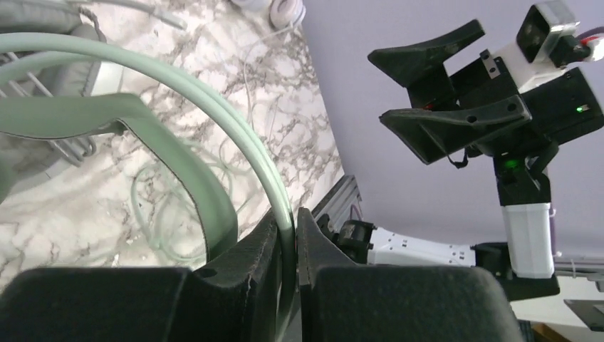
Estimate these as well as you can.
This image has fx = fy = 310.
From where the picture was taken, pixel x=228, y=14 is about 57.0 centimeters away.
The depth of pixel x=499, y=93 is 29.8 centimeters.
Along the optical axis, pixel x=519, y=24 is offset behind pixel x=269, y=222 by 51.2 centimeters.
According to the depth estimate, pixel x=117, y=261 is 35.9 centimeters from the camera.
